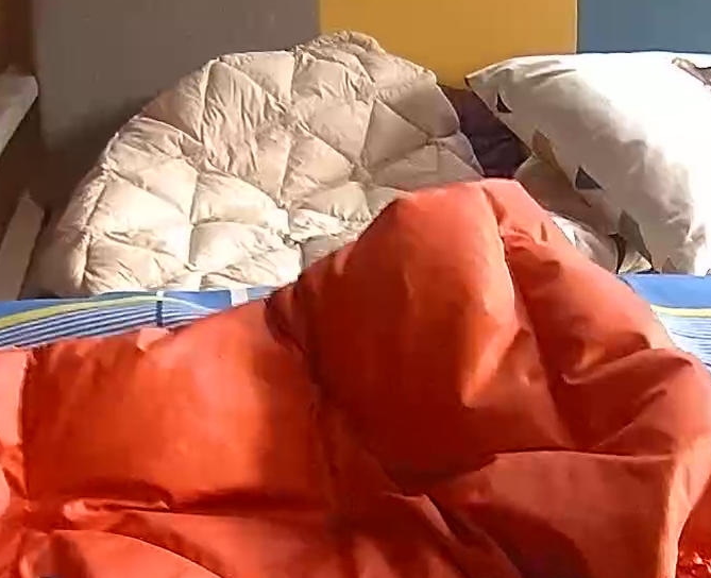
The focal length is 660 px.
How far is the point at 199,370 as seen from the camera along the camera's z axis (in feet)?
0.51

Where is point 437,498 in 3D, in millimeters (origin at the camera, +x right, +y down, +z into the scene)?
(17, 43, 130)

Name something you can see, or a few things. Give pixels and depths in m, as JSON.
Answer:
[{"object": "cream quilted garment", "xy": [258, 164], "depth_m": 0.647}, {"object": "jacket", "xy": [205, 472], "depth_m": 0.143}, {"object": "white pillow", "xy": [662, 153], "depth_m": 0.565}]

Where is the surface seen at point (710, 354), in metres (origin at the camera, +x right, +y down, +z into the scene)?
(0.178, 0.025, 0.294)

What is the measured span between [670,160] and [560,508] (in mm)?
543

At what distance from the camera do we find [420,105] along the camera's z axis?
72.7cm

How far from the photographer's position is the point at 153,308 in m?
0.27

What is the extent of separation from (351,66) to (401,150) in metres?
0.11

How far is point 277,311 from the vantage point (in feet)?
0.57

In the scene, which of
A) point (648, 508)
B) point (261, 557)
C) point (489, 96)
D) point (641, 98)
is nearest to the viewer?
point (648, 508)

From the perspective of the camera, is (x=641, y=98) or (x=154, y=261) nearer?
(x=154, y=261)

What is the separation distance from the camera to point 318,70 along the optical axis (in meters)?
0.69

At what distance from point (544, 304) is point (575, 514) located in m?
0.06

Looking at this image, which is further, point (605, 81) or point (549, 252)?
point (605, 81)

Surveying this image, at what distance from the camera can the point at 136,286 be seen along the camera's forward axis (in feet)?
1.58

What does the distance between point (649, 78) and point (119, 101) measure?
627 millimetres

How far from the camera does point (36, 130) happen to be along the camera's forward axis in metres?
0.78

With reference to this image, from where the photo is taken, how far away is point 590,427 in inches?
5.12
